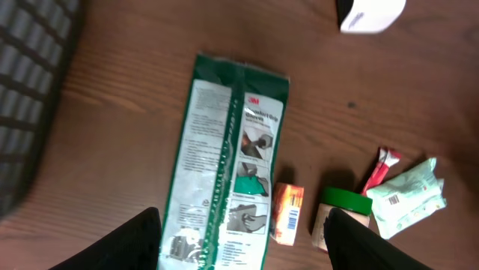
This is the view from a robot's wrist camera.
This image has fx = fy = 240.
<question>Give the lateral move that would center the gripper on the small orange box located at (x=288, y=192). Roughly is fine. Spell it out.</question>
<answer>sixty-one millimetres right</answer>
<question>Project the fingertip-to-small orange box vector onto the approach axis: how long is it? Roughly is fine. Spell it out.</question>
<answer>one hundred seventy-nine millimetres</answer>
